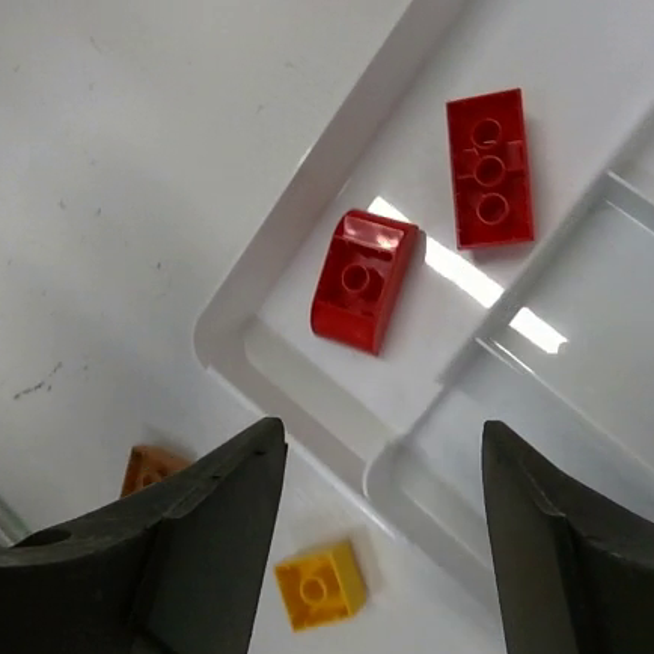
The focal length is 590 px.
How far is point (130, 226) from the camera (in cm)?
32.2
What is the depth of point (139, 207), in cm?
32.0
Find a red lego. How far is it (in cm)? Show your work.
Location: (485, 124)
Edge pixels: (484, 95), (496, 245)
Size in the image = √((496 - 484)² + (245 - 95)²) = 150 px
Physical size ≈ 6.3 cm
Distance = focal length · physical size / size in the image = 590 · 6.3 / 150 = 24.8 cm
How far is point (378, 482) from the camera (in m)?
0.278
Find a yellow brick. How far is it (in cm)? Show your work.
Location: (321, 583)
Edge pixels: (284, 599), (358, 575)
Size in the image = √((358 - 284)² + (599 - 575)²) = 78 px
Physical size ≈ 3.6 cm
Distance = focal length · physical size / size in the image = 590 · 3.6 / 78 = 27.2 cm
